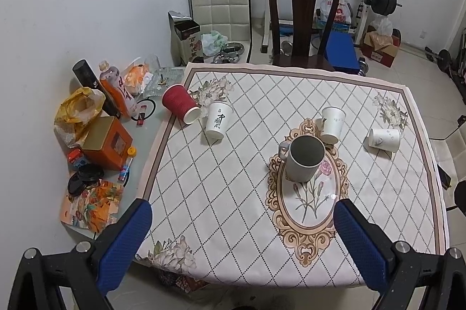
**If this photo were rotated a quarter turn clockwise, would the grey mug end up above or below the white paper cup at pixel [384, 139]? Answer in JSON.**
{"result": "above"}

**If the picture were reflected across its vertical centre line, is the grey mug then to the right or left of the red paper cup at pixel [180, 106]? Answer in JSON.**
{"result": "left"}

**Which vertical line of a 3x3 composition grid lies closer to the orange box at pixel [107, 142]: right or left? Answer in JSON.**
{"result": "left"}

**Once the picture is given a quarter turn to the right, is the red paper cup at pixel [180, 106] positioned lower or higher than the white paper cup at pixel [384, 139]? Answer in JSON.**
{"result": "higher"}

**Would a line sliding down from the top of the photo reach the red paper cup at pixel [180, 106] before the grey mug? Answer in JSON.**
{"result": "yes"}

